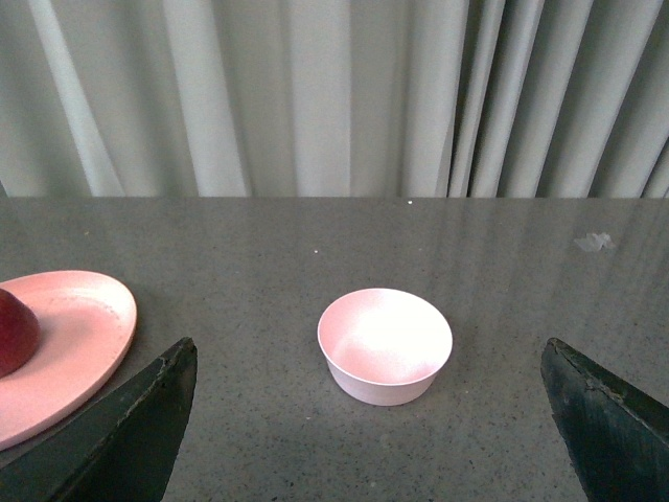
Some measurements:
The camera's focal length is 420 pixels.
Q1. Using depth, how far is pixel (x=36, y=109) from the apple at (x=16, y=333) (cm)? No need to be exact.
A1. distance from pixel (x=36, y=109) to the apple at (x=16, y=333) is roughly 46 centimetres

Q2. Given 200 centimetres, is pixel (x=248, y=181) nearer the camera than that?
A2. yes

Q3. Estimate the camera's range to the bowl at (x=386, y=346). Use cm. No need to be exact.
A3. Measured from the camera, the bowl at (x=386, y=346) is 42 centimetres away.

Q4. Please report the distance between the lens and the apple at (x=16, y=333). Use cm. No need to be exact.
A4. Looking through the camera, the apple at (x=16, y=333) is about 38 centimetres away.

Q5. Let me know the depth of pixel (x=299, y=307). Use cm. No need to be exact.
A5. Pixel (x=299, y=307) is at a depth of 47 centimetres.

Q6. Guess how far pixel (x=36, y=109) is from the lens. Use cm. No need to be exact.
A6. The range from the camera to pixel (x=36, y=109) is 66 centimetres.

Q7. Is pixel (x=342, y=60) out past 140 centimetres from the camera?
A7. no

